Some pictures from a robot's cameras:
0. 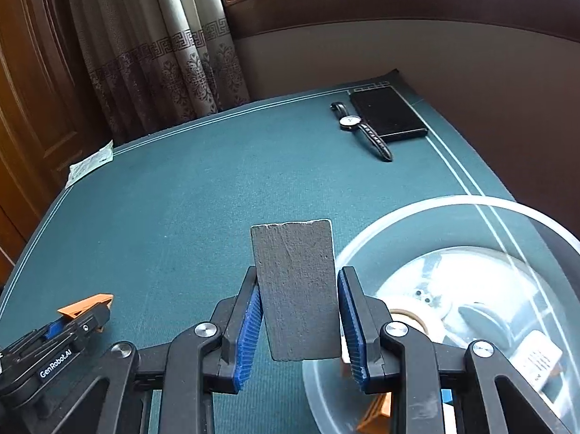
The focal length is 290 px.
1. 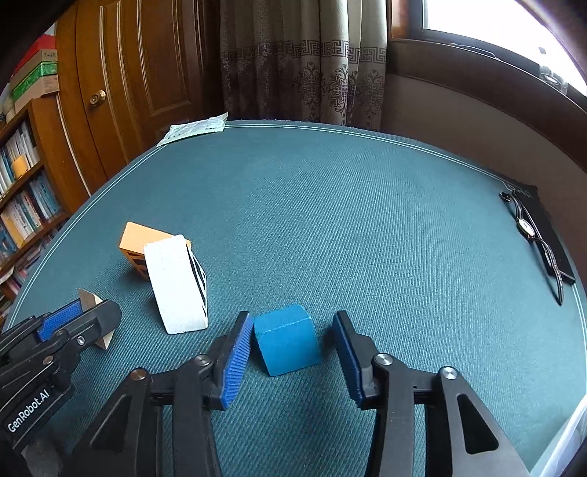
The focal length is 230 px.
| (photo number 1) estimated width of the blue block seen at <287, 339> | 3.0 cm |
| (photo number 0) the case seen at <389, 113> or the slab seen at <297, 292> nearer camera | the slab |
